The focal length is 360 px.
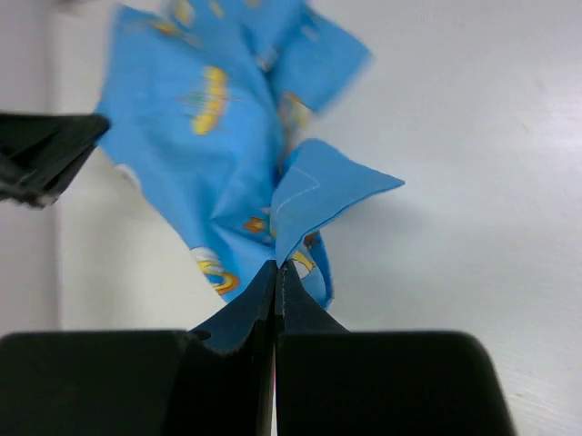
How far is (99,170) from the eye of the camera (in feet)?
1.751

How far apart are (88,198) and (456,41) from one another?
539 mm

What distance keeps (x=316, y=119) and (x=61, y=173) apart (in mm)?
224

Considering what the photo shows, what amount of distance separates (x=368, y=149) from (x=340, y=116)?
0.127 feet

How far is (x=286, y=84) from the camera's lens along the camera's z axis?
0.316 m

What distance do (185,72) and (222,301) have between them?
0.778 ft

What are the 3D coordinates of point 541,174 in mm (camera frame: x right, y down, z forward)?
(159, -29, 227)

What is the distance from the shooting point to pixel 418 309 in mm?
277

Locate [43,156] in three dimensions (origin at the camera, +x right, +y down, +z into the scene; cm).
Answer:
(-20.3, -5.2, 28.9)

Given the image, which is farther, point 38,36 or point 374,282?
point 38,36

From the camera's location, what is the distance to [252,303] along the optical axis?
0.313 ft

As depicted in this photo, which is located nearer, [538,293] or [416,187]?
[538,293]

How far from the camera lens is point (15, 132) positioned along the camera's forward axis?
0.943 ft

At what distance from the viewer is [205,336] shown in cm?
7.2

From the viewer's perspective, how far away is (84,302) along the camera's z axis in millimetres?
590

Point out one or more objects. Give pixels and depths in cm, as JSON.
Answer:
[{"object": "cloth", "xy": [218, 145], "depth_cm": 28.7}]

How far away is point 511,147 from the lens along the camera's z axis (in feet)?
0.771
